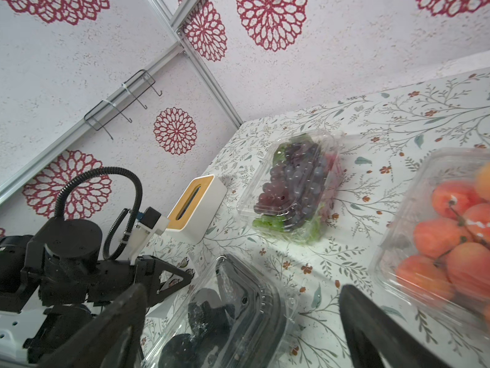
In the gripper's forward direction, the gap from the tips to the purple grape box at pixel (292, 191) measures 22.7 centimeters.
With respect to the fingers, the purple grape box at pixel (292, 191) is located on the right.
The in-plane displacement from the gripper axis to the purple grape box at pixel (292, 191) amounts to 7.6 centimeters to the right and 7.5 centimeters down.
